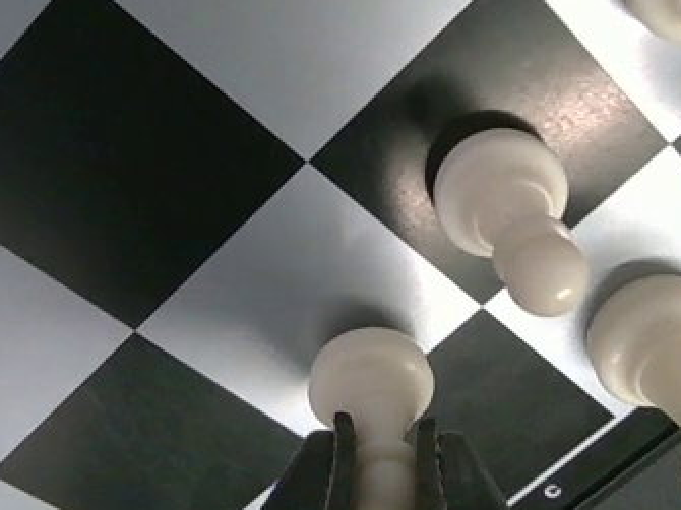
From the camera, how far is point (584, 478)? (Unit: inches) 4.9
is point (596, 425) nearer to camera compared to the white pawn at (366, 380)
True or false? false
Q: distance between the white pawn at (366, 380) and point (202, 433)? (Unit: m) 0.027
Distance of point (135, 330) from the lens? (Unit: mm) 102
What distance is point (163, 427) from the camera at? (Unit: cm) 11.1
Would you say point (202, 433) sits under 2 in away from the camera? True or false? false
